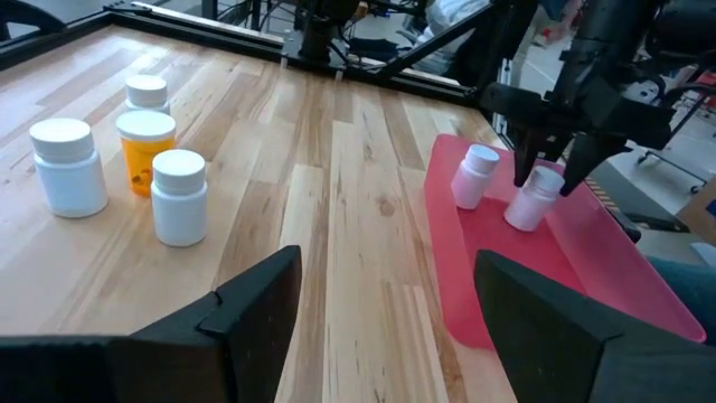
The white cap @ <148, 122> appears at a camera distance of 12 in.
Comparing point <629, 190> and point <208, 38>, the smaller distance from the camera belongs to point <208, 38>.
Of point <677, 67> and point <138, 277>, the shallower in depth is point <138, 277>.
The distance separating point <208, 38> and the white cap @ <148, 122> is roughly 18 in.
